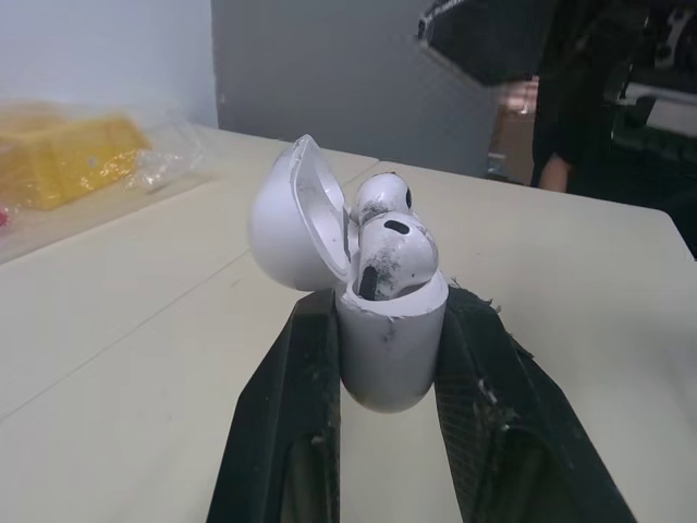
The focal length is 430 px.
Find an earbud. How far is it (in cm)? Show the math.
Position in the image: (398, 247)
Edge pixels: (359, 256), (438, 256)
Apparent size = 438 − 359 = 79 px
True size ≈ 1.4 cm
Depth = focal length × true size / apparent size = 430 × 1.4 / 79 = 7.6 cm
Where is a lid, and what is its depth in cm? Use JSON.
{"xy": [298, 218], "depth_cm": 7.6}
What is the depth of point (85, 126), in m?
0.458
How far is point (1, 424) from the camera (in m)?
0.219
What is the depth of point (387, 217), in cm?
7.8
